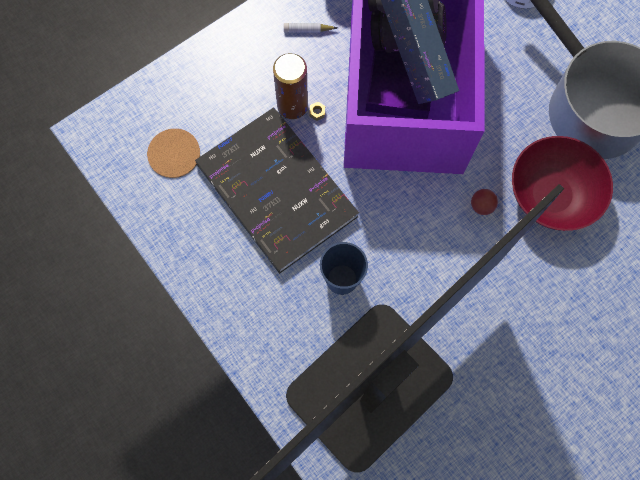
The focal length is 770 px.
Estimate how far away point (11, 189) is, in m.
2.066
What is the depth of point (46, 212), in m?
2.047
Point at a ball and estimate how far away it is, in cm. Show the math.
Position in the image: (484, 201)
Opposite edges: (471, 202), (497, 202)
Apparent size = 497 - 471 = 26 px
Actual size ≈ 4.1 cm
Depth = focal length * actual size / apparent size = 770 * 4.1 / 26 = 121.4 cm
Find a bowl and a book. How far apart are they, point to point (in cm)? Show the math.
Bowl: pixel (568, 171), depth ≈ 126.9 cm
Book: pixel (277, 189), depth ≈ 124.5 cm
Gap across the image ≈ 48.1 cm
Depth gap = 126.9 - 124.5 = 2.4 cm
Total distance = sqrt(gap across the image^2 + depth gap^2) = sqrt(48.1^2 + 2.4^2) = 48.2 cm
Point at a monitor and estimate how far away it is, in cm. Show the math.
Position in the image: (357, 351)
Opposite edges: (379, 305), (452, 381)
Apparent size = sqrt((452 - 379)^2 + (381 - 305)^2) = 105 px
Actual size ≈ 16.1 cm
Depth = focal length * actual size / apparent size = 770 * 16.1 / 105 = 118.1 cm
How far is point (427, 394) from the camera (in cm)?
116.4
